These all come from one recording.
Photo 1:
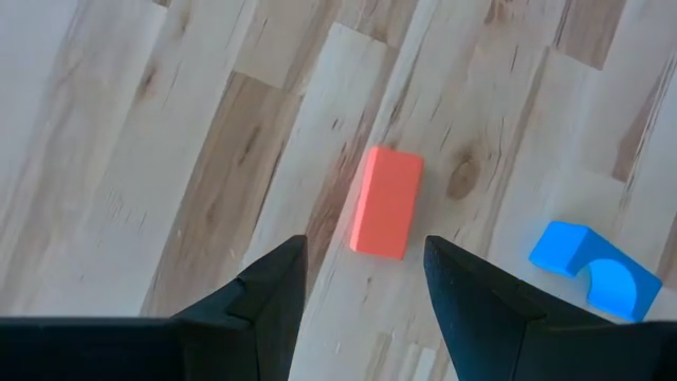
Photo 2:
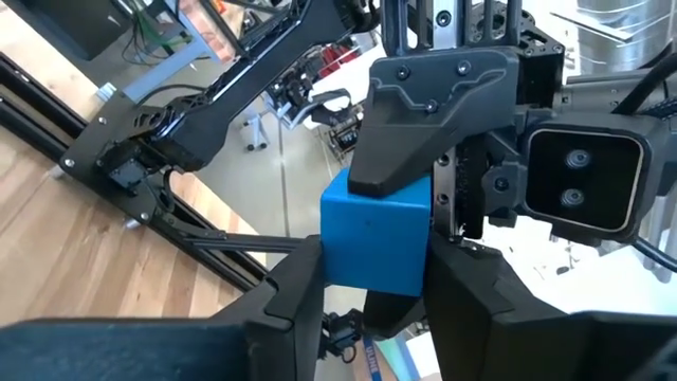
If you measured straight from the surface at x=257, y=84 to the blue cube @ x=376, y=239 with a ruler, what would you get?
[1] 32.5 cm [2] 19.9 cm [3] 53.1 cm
1
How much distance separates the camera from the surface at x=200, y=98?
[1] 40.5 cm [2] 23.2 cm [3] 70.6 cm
1
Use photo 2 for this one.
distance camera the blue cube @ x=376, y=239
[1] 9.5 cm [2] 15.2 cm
1
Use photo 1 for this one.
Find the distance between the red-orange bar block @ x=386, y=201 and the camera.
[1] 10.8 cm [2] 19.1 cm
2
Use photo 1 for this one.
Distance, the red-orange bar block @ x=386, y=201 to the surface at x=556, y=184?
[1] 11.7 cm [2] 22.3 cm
1
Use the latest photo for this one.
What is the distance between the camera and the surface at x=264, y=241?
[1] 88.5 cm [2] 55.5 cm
2
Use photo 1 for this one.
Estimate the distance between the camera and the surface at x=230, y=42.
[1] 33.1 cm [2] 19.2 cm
2
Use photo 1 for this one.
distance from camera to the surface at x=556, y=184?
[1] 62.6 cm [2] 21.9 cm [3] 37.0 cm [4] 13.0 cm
2
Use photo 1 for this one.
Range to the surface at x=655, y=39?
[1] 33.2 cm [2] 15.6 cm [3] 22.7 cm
3
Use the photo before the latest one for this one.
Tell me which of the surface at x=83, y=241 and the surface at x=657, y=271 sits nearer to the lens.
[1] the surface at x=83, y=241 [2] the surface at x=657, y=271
1
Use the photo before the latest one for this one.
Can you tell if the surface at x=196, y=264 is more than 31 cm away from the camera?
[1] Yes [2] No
2
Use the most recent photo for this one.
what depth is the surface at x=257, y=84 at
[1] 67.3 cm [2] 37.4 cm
2
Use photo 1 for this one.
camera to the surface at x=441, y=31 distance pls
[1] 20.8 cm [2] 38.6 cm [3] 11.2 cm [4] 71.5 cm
1
